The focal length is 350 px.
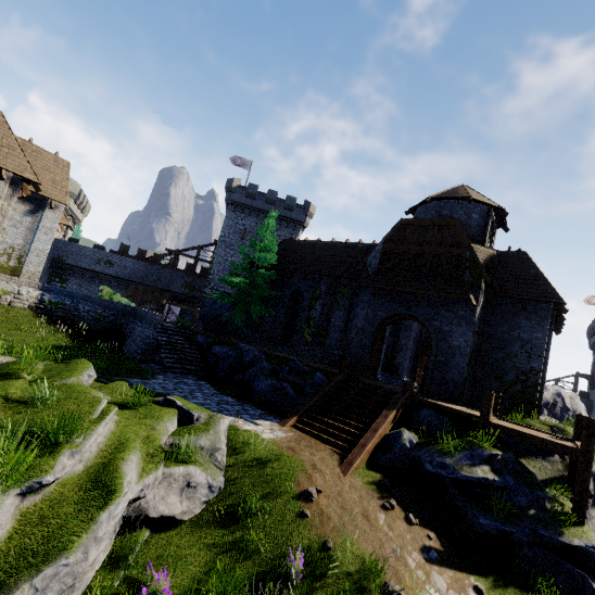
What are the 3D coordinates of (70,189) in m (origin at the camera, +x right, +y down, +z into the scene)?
(-25.59, -12.24, 39.89)

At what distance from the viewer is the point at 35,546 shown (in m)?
5.18

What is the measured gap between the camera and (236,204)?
145ft

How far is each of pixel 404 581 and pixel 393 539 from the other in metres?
1.05

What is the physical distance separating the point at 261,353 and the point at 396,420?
297 inches

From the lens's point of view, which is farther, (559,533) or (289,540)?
(559,533)

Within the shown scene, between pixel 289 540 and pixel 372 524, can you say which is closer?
pixel 289 540

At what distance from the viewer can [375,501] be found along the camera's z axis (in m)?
9.99

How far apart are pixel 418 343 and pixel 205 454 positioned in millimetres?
22441

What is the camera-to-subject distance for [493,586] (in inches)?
359

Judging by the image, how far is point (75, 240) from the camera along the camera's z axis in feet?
150

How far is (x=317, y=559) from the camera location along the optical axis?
25.7 feet

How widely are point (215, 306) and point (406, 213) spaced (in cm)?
1504

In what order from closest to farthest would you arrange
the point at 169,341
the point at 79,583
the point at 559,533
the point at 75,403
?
the point at 79,583
the point at 75,403
the point at 559,533
the point at 169,341

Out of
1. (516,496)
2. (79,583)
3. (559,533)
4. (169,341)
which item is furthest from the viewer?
(169,341)

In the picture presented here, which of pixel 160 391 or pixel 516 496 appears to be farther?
pixel 160 391

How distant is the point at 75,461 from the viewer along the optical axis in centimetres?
673

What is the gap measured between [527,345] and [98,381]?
1912 cm

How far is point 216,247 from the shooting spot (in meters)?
44.0

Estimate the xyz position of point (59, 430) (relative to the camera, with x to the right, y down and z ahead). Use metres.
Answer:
(-4.23, 2.36, 6.37)

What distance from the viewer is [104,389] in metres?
11.4

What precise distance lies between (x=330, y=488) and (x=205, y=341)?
1377cm

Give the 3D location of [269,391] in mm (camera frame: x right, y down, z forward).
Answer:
(-1187, 4118, 15416)
